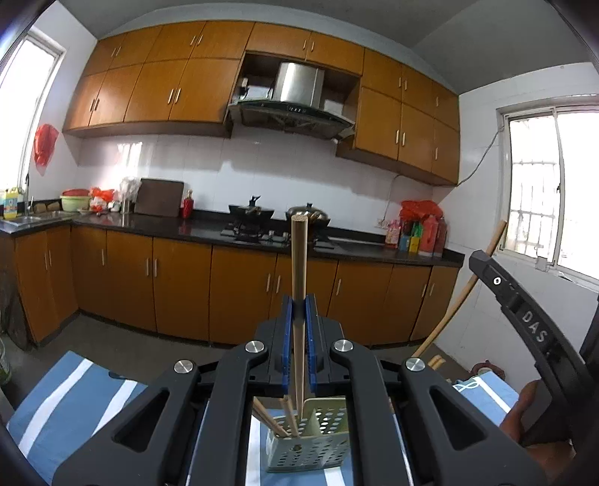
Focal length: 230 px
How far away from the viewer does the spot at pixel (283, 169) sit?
1794 millimeters
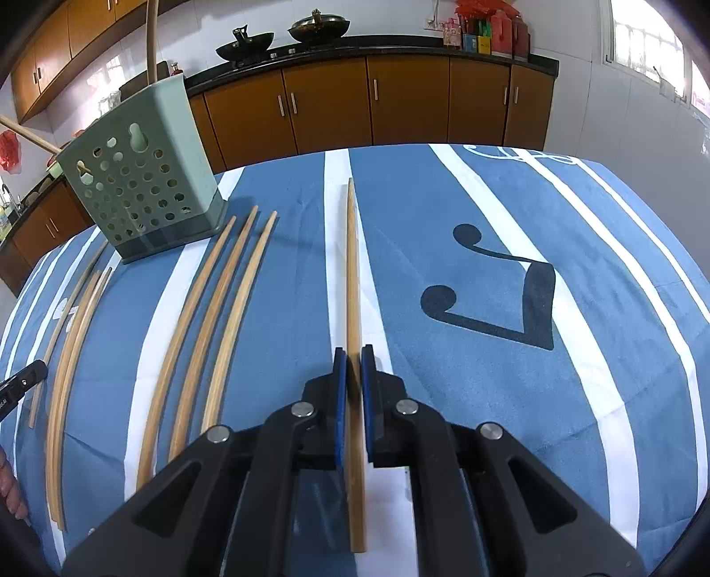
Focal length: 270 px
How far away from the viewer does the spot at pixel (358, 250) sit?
182 millimeters
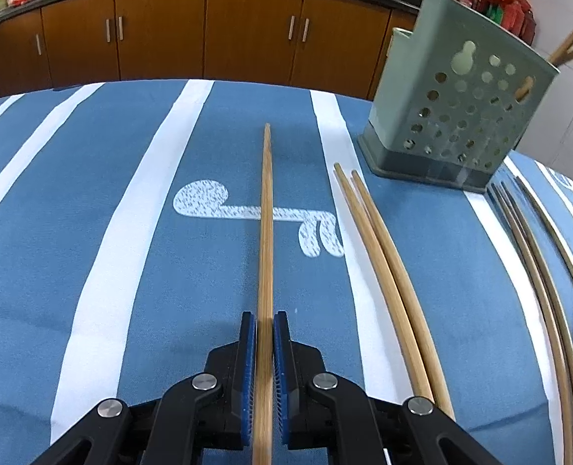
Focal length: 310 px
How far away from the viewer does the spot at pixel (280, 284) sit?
145 millimeters
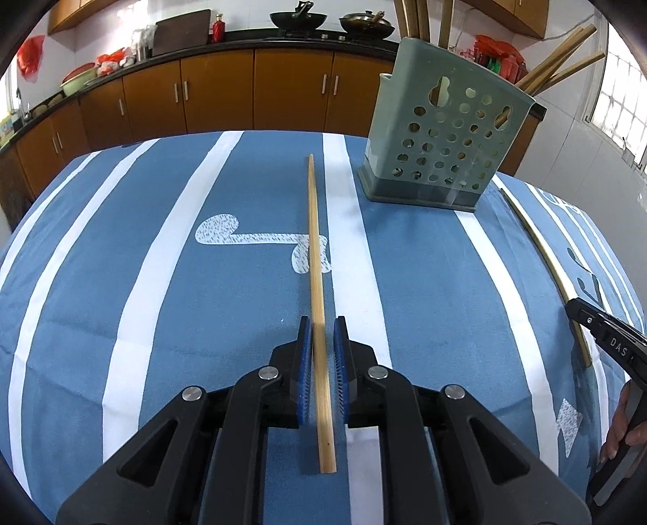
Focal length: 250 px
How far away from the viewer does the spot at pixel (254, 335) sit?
124 millimeters
